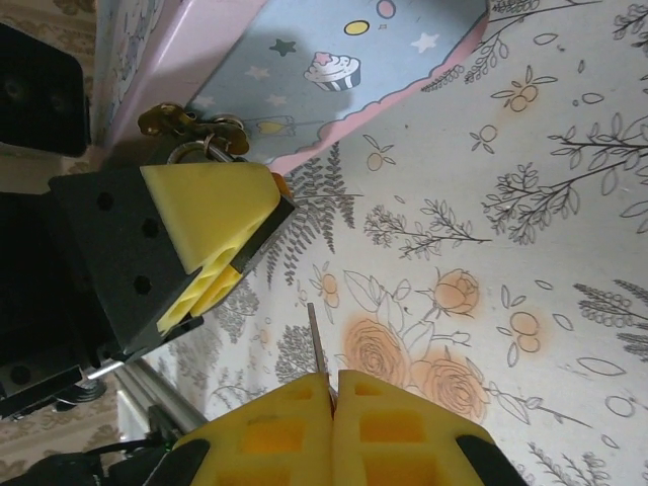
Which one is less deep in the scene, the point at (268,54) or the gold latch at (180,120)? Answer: The point at (268,54)
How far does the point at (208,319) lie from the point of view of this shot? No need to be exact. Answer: 33 centimeters
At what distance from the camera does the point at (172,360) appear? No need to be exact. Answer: 41 centimeters
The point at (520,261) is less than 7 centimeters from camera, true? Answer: No
